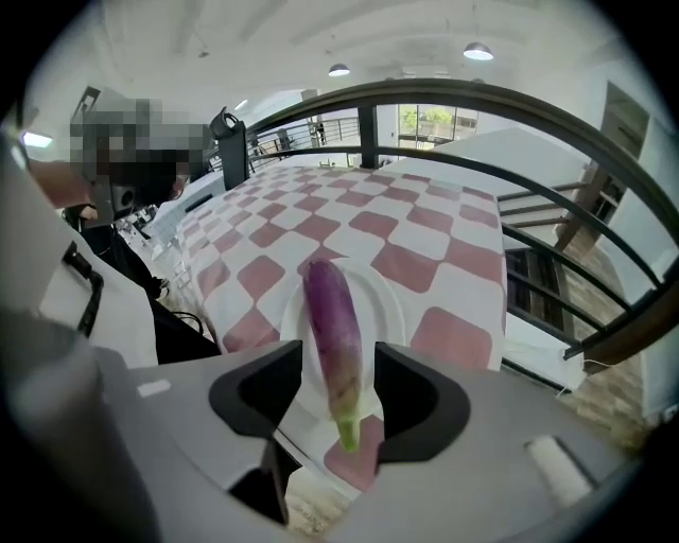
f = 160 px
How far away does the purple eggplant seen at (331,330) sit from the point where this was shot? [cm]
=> 11.5 centimetres
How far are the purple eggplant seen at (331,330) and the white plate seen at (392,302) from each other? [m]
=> 0.088 metres
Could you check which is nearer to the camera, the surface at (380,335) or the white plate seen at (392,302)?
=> the surface at (380,335)
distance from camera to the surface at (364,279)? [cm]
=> 19.9 centimetres
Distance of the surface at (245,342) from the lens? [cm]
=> 17.1 centimetres
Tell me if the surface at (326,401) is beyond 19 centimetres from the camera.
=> no
